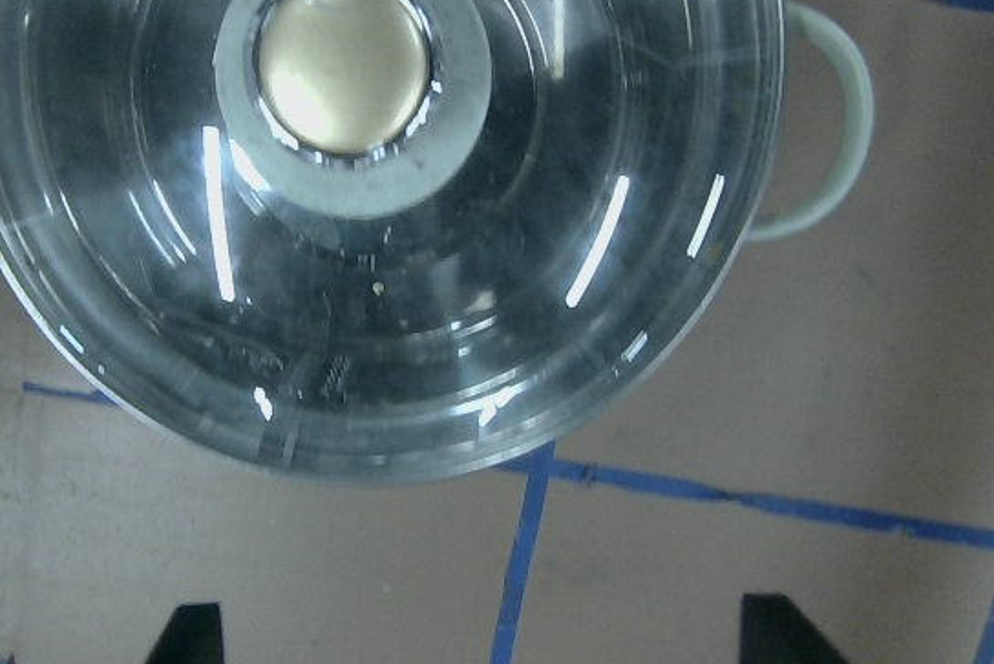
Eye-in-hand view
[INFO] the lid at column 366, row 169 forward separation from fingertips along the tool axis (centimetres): 4.8
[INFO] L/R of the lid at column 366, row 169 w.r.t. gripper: left
